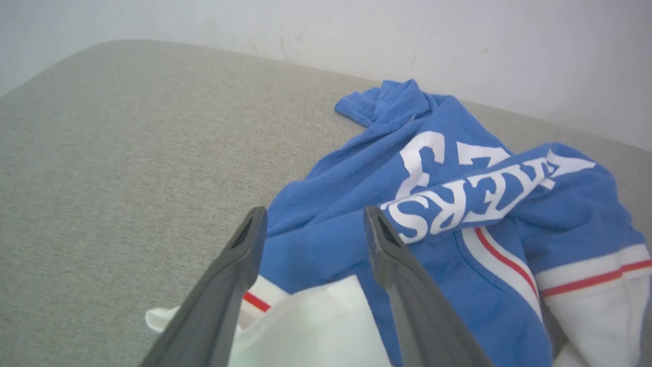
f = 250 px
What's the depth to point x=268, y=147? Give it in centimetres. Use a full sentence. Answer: From where the picture was taken, point x=268, y=147 is about 22.7 centimeters away.
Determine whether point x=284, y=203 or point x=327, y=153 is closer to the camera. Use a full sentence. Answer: Between point x=284, y=203 and point x=327, y=153, the one more in the foreground is point x=284, y=203.
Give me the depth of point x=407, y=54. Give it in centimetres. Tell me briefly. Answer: The camera depth at point x=407, y=54 is 48.4 centimeters.
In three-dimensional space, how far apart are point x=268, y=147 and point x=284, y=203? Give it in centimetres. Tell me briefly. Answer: The distance separating point x=268, y=147 and point x=284, y=203 is roughly 7.2 centimeters.
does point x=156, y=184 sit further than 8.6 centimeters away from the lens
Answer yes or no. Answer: Yes
